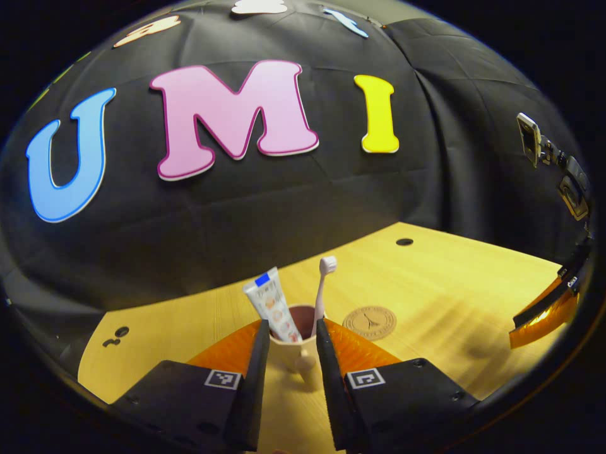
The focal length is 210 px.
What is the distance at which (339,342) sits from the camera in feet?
0.34

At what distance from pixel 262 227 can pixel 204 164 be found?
0.653ft

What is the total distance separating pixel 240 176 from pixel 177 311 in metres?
0.40

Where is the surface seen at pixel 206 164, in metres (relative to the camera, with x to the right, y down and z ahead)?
(-0.186, -0.141, 0.345)

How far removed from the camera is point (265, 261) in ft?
1.56

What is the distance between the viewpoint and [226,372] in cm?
6.3

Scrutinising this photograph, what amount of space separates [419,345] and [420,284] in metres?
0.17

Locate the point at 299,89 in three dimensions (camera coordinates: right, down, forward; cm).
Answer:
(-0.2, -37.3, 37.6)

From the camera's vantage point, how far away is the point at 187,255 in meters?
0.39

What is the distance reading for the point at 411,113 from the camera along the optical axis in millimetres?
527

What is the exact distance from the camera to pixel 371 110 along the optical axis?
46.7 cm

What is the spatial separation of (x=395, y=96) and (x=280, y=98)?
0.41m

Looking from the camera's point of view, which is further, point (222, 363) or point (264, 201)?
point (264, 201)

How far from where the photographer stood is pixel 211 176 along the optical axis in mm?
360

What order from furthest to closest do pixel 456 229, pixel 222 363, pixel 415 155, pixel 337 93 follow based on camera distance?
pixel 456 229 → pixel 415 155 → pixel 337 93 → pixel 222 363

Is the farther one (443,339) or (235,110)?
(235,110)

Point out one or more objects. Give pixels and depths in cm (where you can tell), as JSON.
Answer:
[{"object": "white toothpaste tube", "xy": [271, 304]}, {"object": "wooden desktop", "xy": [456, 296], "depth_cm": 28.0}, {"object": "beige cup", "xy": [292, 350]}, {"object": "white toothbrush", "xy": [327, 266]}]

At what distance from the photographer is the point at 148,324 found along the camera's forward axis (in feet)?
1.06
